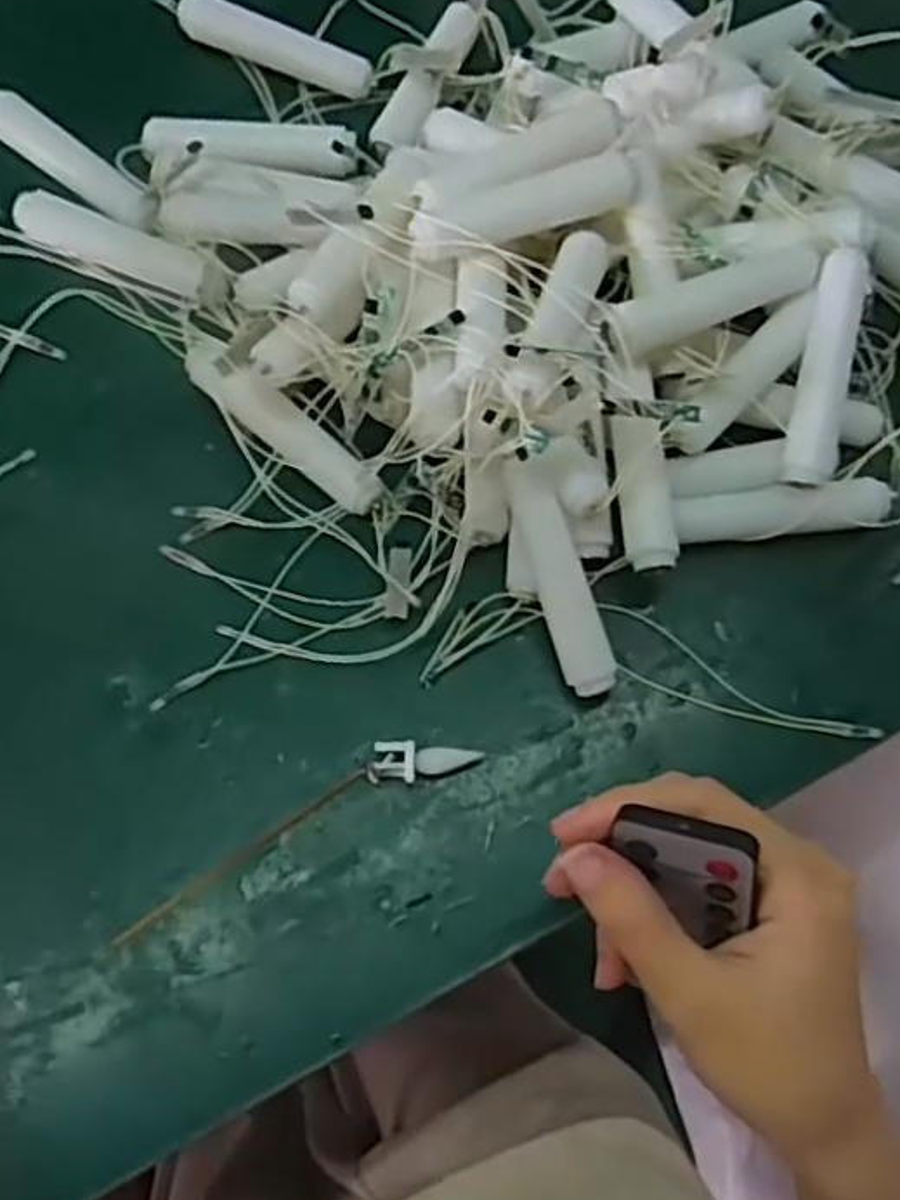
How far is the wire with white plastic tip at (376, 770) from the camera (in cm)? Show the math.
Edge pixels: (110, 943), (482, 751)
Physical span ≈ 14.8 cm
Span in pixels = √((482 - 110)² + (943 - 751)²) = 419 px
Focal length ≈ 980 px
Depth = focal length × physical span / span in pixels = 980 × 14.8 / 419 = 34.6 cm
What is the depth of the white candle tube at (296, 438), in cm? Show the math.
Edge pixels: (188, 349), (374, 502)
Physical span ≈ 9.2 cm
Span in pixels = √((374 - 188)² + (502 - 349)²) = 241 px
Depth = focal length × physical span / span in pixels = 980 × 9.2 / 241 = 37.4 cm
